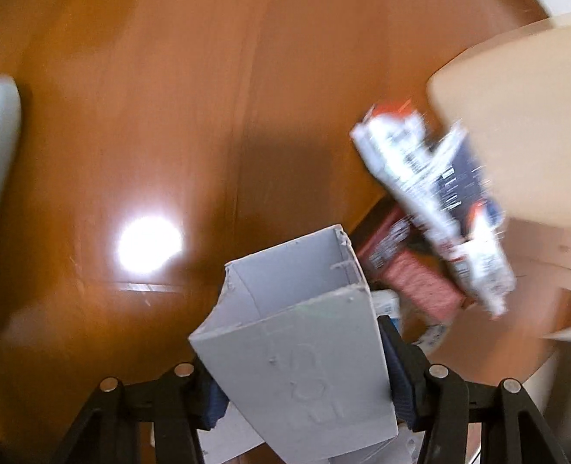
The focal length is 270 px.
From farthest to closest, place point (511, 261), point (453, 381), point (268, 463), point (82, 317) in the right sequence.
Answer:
point (511, 261) > point (268, 463) > point (82, 317) > point (453, 381)

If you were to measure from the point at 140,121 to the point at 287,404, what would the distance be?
21.4cm

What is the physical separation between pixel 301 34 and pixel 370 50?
0.253ft

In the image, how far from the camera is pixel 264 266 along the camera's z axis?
128mm

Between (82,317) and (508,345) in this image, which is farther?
(508,345)

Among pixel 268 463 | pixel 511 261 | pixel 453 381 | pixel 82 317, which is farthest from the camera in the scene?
pixel 511 261

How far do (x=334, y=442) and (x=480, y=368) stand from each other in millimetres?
481

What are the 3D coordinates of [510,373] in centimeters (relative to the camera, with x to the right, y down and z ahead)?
(59.2, 36.6, 43.8)

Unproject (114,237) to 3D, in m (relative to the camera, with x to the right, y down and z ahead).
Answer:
(-0.137, 0.002, 0.182)

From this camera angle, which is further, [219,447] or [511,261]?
[511,261]

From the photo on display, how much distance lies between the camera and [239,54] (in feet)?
0.633

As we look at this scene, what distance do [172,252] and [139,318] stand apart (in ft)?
0.214

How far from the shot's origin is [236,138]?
0.663ft

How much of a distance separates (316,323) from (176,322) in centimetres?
17.3

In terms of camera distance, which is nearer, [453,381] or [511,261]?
[453,381]

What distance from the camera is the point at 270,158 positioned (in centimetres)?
21.2

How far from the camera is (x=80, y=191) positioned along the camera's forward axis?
169 millimetres

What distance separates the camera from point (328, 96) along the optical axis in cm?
21.9

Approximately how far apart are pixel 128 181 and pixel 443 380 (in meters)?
0.227

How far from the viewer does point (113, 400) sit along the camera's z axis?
0.188 feet

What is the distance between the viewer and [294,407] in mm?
77

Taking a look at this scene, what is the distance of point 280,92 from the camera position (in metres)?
0.207

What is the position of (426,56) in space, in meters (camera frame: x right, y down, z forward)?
(0.169, -0.226, 0.247)
